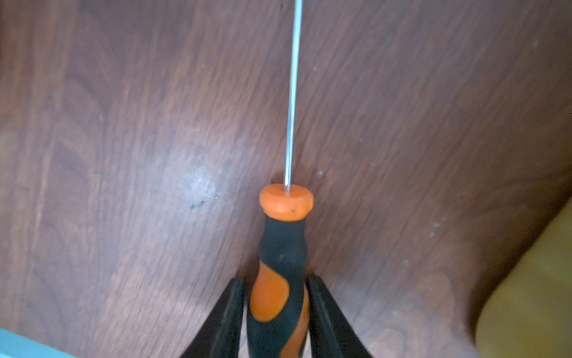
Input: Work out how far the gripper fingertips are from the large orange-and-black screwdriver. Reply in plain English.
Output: Around 0.8 inches to the large orange-and-black screwdriver.
